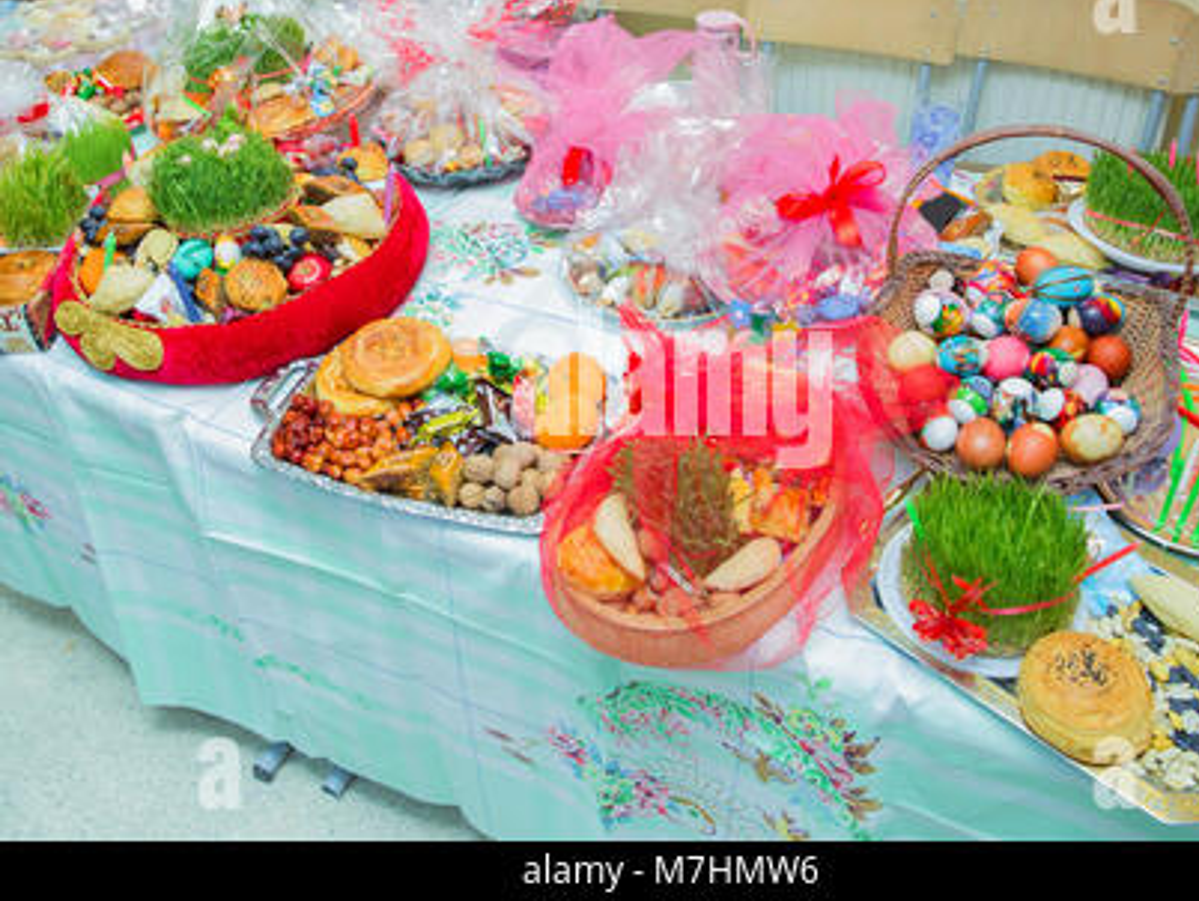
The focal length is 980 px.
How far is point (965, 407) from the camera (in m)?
1.028
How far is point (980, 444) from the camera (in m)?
0.992
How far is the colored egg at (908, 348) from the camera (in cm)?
109.9
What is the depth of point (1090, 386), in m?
1.045
